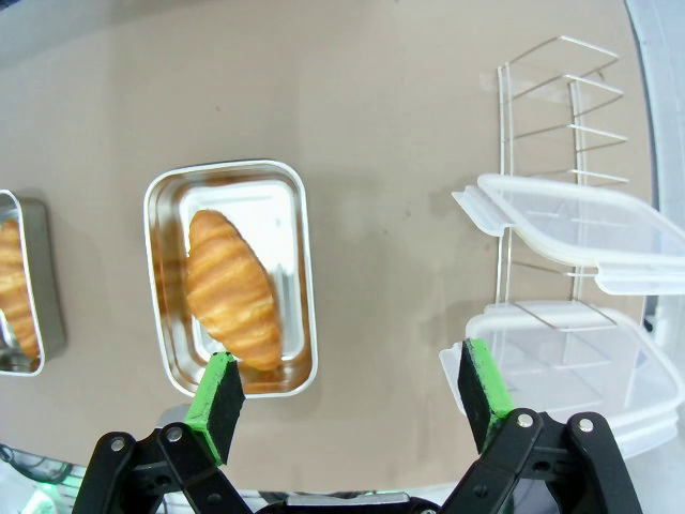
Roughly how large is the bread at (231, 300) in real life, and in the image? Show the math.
True size ≈ 14.0 cm
Edge pixels: (201, 211), (254, 367)
Apparent size = √((254 − 201)² + (367 − 211)²) = 165 px
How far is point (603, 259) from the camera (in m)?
0.183
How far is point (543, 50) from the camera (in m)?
0.321
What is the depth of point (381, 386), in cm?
36.0
